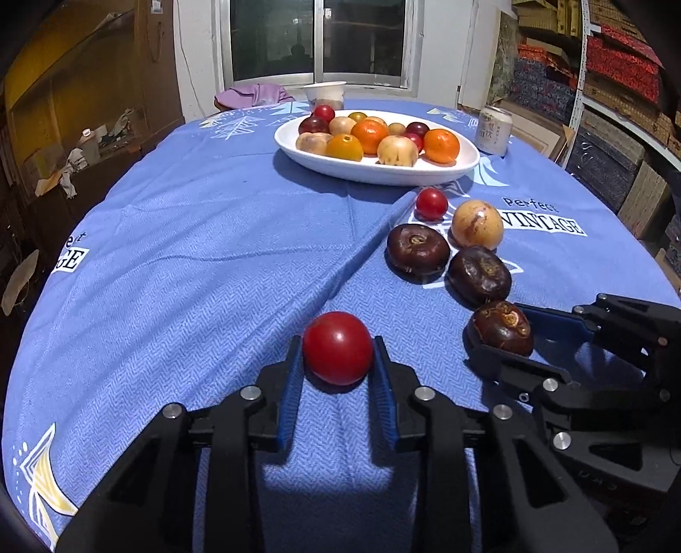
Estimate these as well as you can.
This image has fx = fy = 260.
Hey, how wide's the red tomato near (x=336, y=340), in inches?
1.2 in
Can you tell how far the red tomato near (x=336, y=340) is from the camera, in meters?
0.104 m
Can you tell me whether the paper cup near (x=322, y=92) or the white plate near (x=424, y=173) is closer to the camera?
the white plate
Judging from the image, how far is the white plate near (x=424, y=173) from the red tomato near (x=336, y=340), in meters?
0.175 m
